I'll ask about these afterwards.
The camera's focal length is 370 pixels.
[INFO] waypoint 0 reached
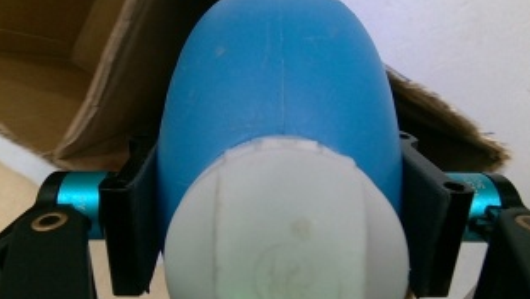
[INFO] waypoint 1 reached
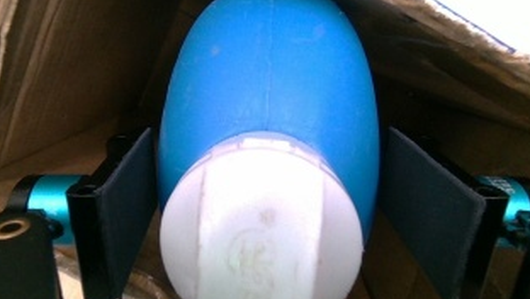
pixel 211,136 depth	0.073 metres
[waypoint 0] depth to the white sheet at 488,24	0.283 metres
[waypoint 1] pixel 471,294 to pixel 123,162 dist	0.075 metres
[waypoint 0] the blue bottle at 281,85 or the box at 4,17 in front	the blue bottle
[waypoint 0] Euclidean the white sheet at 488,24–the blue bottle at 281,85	0.280 metres
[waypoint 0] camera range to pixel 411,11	0.283 metres
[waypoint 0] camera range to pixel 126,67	0.155 metres
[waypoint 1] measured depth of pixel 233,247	0.054 metres
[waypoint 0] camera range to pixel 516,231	0.068 metres
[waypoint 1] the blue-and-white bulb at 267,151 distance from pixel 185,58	0.038 metres
